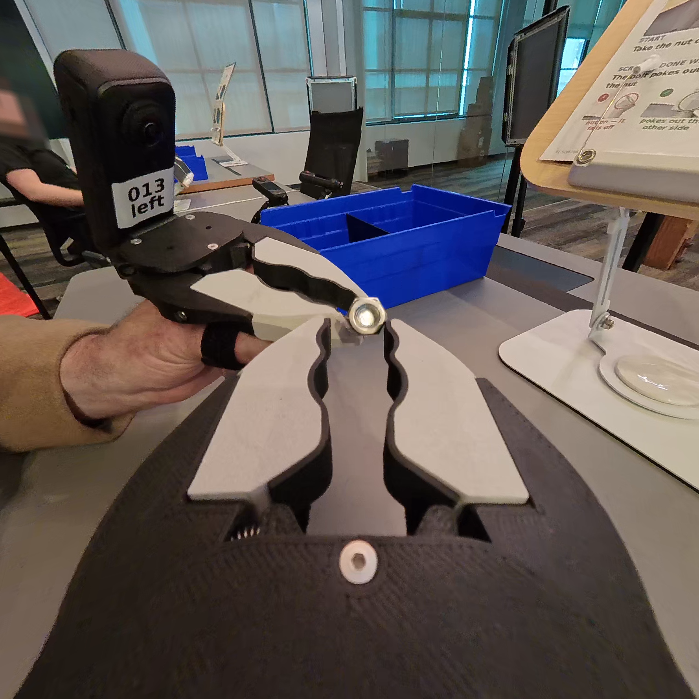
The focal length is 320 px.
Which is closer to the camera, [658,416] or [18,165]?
[658,416]

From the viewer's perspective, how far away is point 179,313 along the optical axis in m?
0.164

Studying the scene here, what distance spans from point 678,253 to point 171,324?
2.967 metres

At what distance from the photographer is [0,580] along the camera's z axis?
195mm

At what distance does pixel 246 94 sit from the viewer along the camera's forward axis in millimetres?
4208

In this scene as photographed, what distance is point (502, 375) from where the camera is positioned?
301 millimetres

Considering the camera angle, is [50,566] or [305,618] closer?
[305,618]

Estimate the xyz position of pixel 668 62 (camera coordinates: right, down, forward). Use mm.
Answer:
(230, -207, 215)

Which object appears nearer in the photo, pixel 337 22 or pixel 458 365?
pixel 458 365

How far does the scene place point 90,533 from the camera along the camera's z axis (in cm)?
21.3

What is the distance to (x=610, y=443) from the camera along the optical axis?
0.235 metres

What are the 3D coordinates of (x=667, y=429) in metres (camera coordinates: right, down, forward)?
(0.244, 0.061, 0.236)

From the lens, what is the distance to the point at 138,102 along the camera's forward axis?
0.144m

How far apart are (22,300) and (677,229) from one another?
414.3 cm

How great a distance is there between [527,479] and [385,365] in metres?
0.260

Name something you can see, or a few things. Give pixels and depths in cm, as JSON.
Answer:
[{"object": "nut", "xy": [366, 315], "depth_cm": 14.2}, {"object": "seated person", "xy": [34, 175], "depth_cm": 144.2}]

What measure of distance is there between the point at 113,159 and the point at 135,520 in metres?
0.169

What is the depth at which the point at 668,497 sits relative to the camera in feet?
0.660
